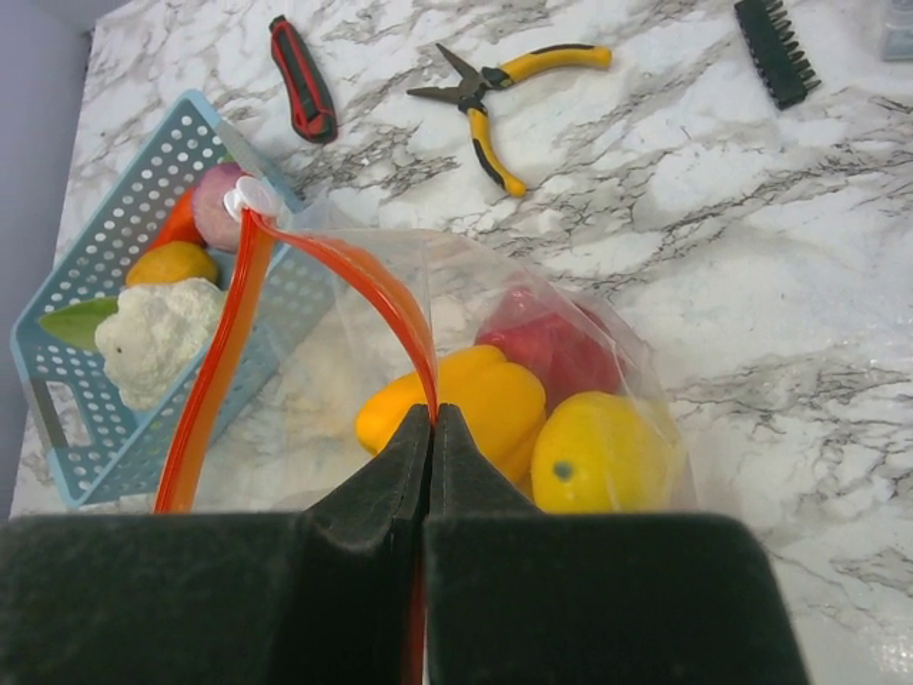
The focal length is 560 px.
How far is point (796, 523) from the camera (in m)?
0.286
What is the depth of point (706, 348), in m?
0.321
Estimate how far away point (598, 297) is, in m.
0.354
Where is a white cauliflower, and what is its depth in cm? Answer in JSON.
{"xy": [163, 324], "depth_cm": 42.7}
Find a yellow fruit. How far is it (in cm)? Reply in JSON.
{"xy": [173, 263], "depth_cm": 47.2}
